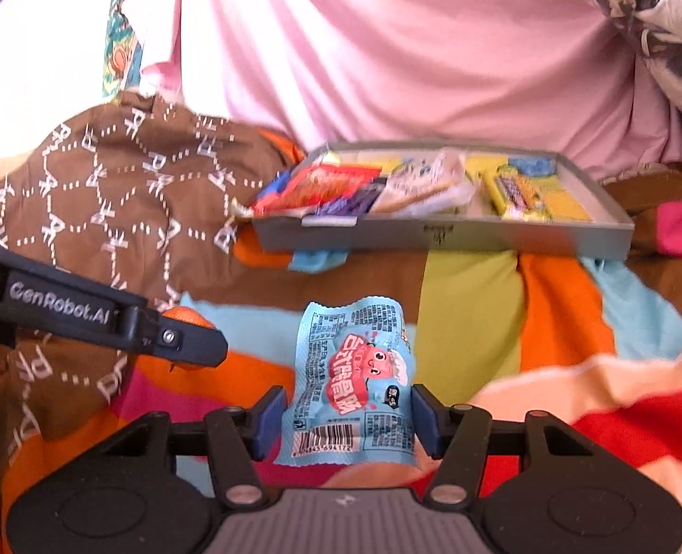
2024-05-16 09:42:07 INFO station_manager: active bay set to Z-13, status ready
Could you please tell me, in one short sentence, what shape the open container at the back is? The open container is rectangular.
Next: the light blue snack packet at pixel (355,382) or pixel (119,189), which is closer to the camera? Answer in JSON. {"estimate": "light blue snack packet at pixel (355,382)"}
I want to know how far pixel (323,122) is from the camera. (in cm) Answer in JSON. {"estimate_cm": 49.7}
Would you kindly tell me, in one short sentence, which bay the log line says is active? The active bay is Z-13.
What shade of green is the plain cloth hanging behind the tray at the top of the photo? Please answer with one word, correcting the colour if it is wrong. Pink
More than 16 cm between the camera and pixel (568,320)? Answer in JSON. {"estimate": true}
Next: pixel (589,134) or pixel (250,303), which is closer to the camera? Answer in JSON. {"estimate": "pixel (250,303)"}
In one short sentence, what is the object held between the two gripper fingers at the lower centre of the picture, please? It is a light blue snack packet with a cartoon character on it.
